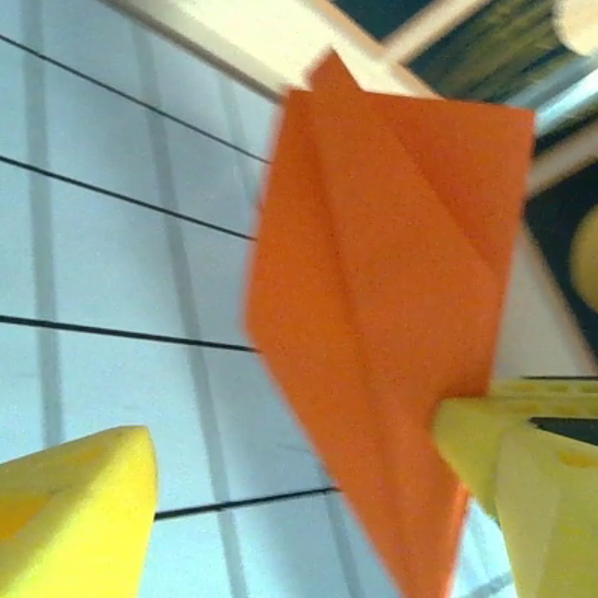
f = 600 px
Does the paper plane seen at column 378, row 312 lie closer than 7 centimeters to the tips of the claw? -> no
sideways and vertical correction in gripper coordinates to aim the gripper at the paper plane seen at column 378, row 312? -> right: 2.0 centimeters, down: 4.3 centimeters
